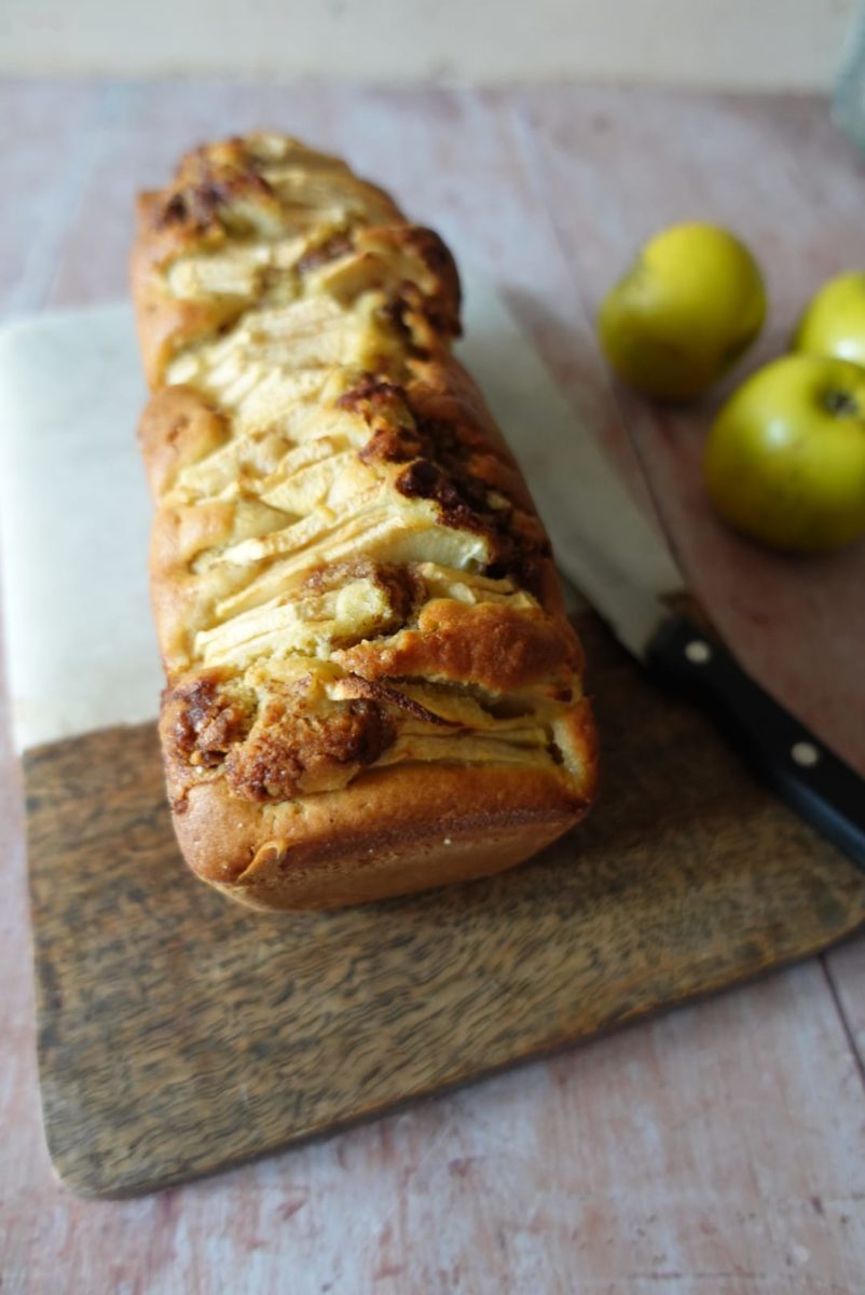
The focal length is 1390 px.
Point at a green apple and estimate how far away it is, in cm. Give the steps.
Position in the image: (683, 311)
Edges: (631, 384), (736, 237)
Span in the image = sqrt((736 - 631)^2 + (384 - 237)^2) = 181 px
Actual span ≈ 6.8 cm
Distance from the camera = focal length * actual span / span in the image = 1390 * 6.8 / 181 = 52.2 cm
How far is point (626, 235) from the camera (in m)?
0.636
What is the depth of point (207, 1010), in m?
0.395
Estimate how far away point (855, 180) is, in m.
0.675
